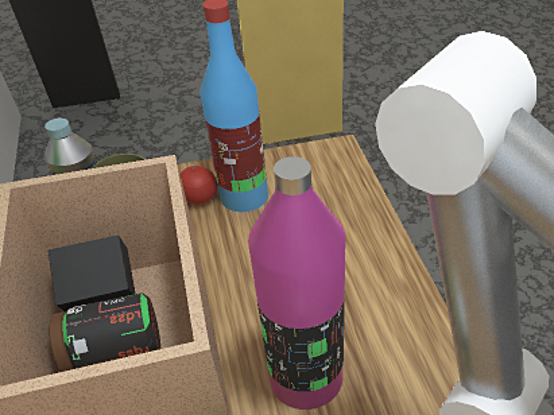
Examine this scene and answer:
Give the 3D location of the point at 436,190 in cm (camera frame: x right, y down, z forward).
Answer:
(9.3, -1.0, 33.5)

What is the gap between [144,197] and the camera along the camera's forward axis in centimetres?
75.4

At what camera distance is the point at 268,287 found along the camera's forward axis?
517 mm

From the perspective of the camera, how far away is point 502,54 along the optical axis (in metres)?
0.326

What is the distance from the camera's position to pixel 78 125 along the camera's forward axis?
2.621 meters

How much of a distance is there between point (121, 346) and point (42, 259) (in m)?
0.180

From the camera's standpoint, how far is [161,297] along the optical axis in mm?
786

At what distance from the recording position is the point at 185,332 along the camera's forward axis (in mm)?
739

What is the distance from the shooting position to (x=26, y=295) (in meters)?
0.666

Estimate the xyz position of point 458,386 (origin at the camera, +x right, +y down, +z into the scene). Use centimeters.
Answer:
(15.2, 14.9, 46.0)

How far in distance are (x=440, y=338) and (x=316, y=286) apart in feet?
0.908

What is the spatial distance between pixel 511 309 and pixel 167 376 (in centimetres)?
30.9

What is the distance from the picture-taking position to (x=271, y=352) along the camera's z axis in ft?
1.950

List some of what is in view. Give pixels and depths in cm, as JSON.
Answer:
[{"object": "bottle", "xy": [299, 289], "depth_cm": 50.4}, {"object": "box", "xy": [90, 272], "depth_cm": 70.1}]
